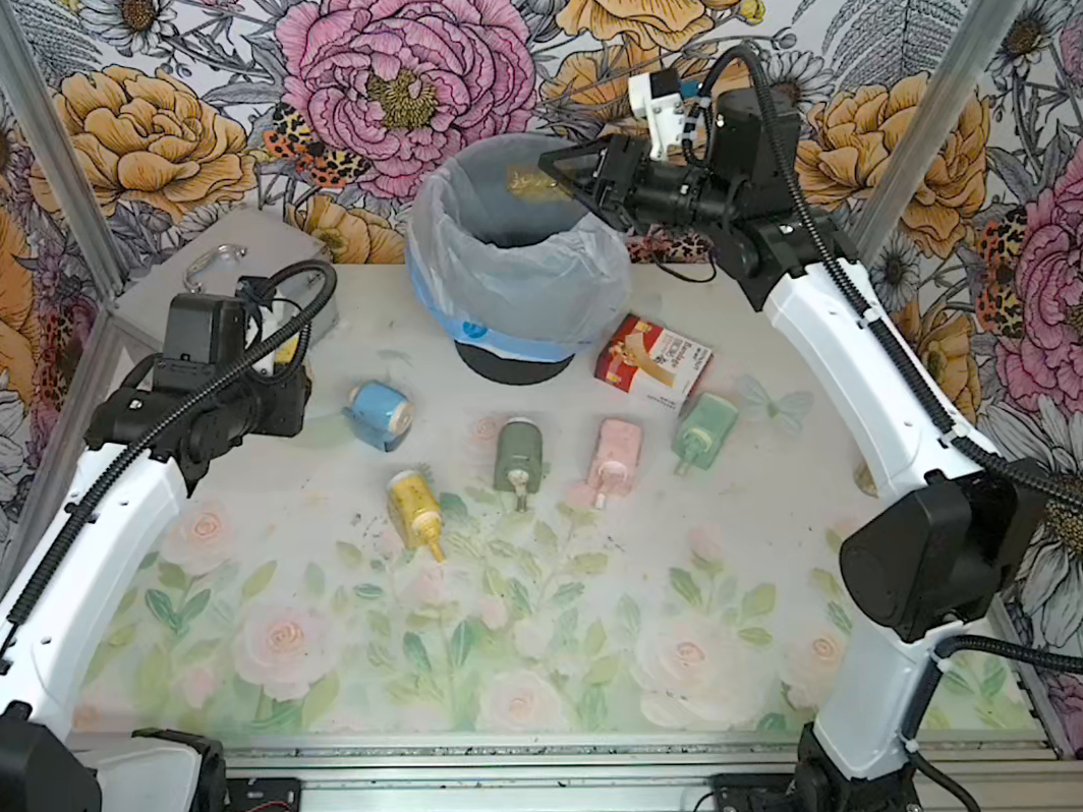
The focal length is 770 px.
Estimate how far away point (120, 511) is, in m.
0.494
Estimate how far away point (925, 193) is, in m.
1.095
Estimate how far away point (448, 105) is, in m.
1.049
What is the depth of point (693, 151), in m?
0.709
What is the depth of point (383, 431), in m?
0.982
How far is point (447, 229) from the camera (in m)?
0.917
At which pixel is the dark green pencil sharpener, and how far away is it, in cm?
(520, 467), 93.7 cm
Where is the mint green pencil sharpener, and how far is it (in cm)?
(701, 436), 96.1 cm
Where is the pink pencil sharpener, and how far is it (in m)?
(612, 471), 0.938 m
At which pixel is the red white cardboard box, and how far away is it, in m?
(654, 363), 1.071 m
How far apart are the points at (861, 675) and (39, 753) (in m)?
0.567
